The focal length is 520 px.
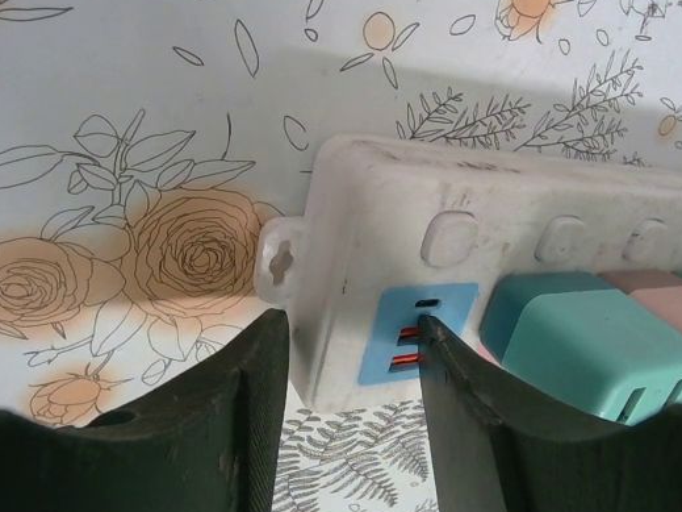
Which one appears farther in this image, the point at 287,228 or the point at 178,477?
the point at 287,228

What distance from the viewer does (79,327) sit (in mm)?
140

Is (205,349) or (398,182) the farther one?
(205,349)

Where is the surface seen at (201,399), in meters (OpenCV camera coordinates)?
(-0.023, 0.023, 0.084)

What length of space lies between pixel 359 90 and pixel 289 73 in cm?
2.0

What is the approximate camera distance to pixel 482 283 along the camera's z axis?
0.147 m

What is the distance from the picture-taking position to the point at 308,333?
0.474ft

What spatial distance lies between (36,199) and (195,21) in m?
0.055

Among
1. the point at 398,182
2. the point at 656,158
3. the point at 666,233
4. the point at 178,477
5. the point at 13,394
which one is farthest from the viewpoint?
the point at 656,158

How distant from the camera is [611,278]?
161mm

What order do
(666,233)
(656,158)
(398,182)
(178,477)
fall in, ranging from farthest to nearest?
1. (656,158)
2. (666,233)
3. (398,182)
4. (178,477)

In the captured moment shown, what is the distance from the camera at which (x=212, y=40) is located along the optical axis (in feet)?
0.389

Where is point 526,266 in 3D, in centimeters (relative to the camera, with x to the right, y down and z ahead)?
(5.4, 0.3, 15.0)

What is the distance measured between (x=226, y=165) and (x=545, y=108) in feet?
0.348

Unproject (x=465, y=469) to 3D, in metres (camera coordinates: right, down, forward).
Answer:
(0.021, 0.036, 0.087)

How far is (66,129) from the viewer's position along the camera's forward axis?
116 mm

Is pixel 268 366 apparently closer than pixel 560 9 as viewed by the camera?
Yes

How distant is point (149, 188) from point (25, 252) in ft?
0.108

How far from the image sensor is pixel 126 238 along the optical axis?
0.437ft

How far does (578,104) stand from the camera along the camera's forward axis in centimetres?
17.3

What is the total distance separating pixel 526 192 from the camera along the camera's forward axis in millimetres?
137

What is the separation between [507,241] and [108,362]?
0.119 m
